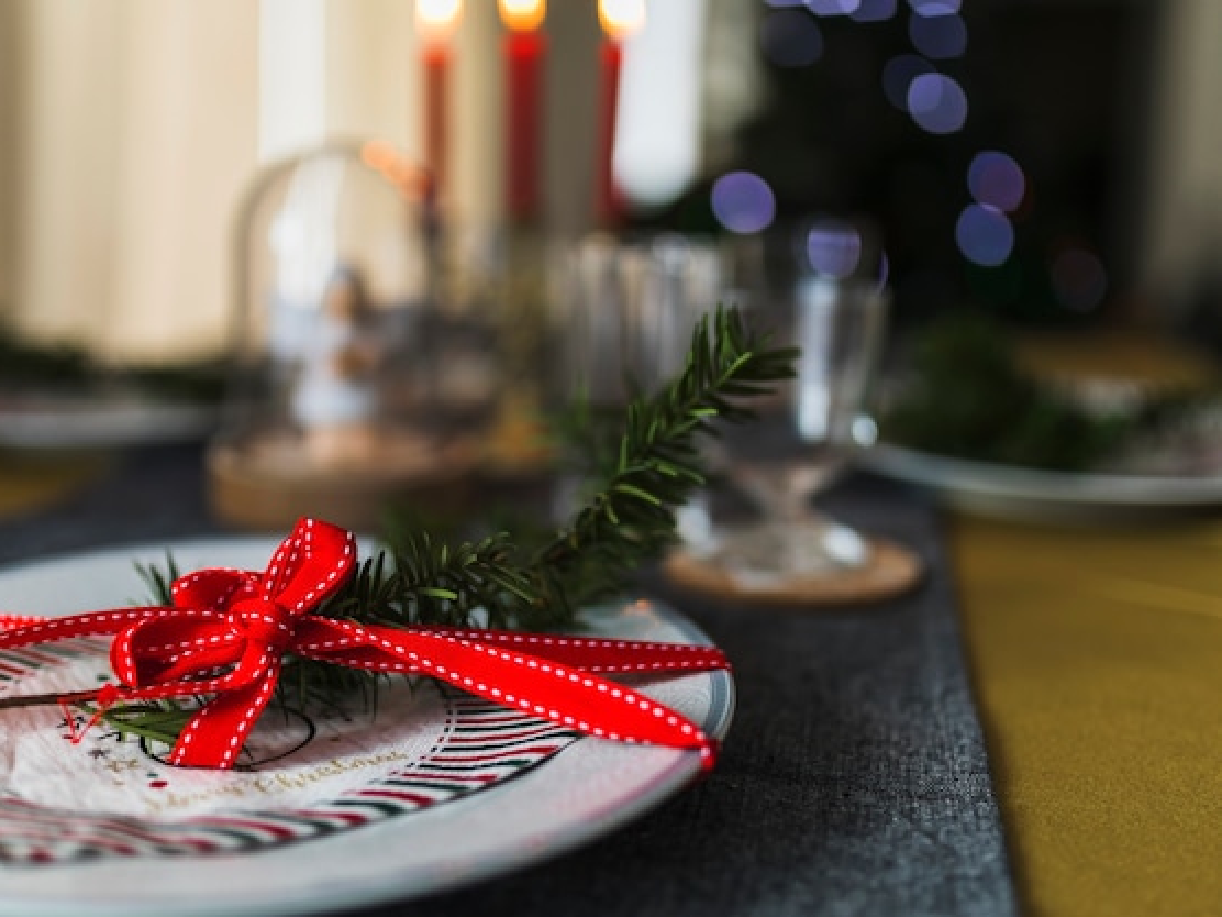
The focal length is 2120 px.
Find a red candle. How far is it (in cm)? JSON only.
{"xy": [436, 113], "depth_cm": 124.3}
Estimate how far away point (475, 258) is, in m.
1.409
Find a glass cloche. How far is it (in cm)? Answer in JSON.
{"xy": [337, 346], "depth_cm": 107.7}
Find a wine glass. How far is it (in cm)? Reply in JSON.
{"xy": [794, 416], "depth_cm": 93.9}
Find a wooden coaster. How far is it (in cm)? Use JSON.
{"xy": [805, 590], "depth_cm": 89.9}
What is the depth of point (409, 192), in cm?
128.5
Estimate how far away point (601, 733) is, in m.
0.683
